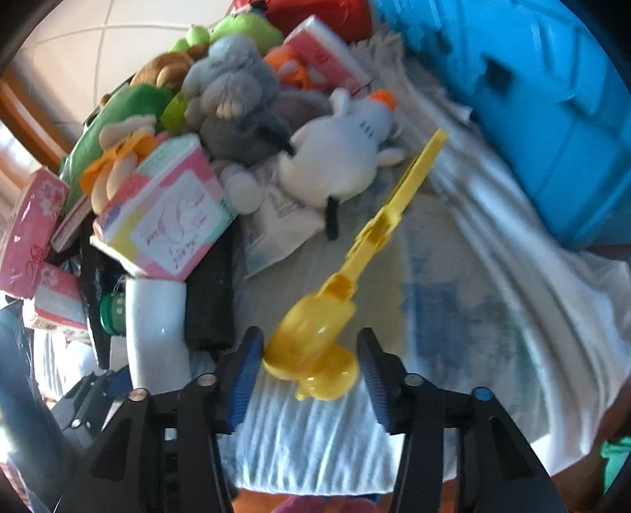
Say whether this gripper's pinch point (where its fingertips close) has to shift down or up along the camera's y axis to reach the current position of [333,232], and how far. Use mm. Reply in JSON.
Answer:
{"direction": "up", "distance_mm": 58}

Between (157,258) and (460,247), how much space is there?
181mm

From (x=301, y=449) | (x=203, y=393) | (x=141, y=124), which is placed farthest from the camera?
(x=141, y=124)

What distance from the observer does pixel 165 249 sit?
0.121 metres

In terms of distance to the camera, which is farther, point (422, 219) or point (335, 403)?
point (422, 219)

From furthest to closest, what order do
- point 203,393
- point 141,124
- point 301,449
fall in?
point 141,124, point 301,449, point 203,393

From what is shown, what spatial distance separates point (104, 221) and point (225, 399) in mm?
109

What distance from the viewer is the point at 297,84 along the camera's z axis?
19.6 centimetres

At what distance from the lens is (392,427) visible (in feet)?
0.203

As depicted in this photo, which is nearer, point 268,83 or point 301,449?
point 301,449

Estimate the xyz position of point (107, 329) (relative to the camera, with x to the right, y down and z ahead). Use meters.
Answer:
(-0.182, 0.054, 0.155)

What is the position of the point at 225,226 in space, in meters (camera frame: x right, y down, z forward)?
(-0.058, -0.029, 0.156)

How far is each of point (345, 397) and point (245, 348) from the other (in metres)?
0.064

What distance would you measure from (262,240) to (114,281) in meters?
0.154

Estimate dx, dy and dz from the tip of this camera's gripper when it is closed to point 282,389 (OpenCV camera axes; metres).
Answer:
(-0.018, 0.035, 0.003)

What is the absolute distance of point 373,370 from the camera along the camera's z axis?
0.087 m

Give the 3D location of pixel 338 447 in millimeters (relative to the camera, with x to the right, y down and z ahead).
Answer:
(15, 100, 109)

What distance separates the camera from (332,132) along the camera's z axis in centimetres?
12.5

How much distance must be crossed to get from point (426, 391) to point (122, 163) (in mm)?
199

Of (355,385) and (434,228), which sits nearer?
(355,385)

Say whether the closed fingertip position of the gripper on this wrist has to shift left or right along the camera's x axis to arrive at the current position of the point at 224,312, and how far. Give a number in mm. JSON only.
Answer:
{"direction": "left", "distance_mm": 57}

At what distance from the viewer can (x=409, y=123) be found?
0.170m

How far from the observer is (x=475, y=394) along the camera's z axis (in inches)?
2.48

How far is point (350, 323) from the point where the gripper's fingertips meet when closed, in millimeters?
23

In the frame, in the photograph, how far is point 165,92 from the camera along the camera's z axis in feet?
0.627

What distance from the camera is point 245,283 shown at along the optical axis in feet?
0.541

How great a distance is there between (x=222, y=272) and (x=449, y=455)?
0.608 feet
